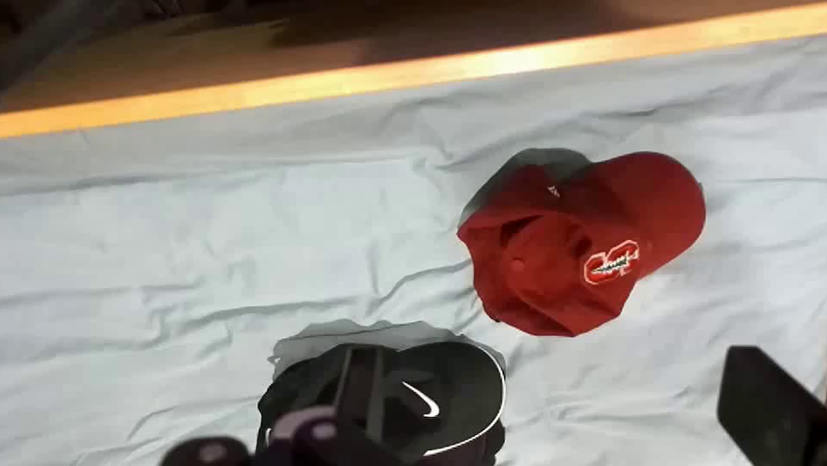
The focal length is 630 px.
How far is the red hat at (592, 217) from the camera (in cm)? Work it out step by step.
True span ≈ 23.1 cm
Opposite edges: (490, 316), (659, 153)
Span in pixels = √((659 - 490)² + (316 - 153)²) = 235 px
Depth = focal length × true span / span in pixels = 630 × 23.1 / 235 = 61.9 cm
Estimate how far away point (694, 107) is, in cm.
57.3
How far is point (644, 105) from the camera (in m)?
0.575
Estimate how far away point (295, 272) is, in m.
0.730
